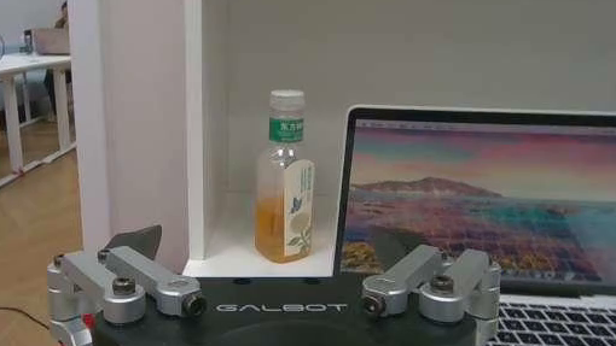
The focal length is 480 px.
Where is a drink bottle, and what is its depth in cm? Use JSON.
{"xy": [285, 180], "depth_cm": 54.2}
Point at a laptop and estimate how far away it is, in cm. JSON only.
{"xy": [494, 217], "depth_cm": 45.5}
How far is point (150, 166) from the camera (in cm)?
82.8
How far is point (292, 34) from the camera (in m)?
0.74
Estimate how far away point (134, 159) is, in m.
0.83
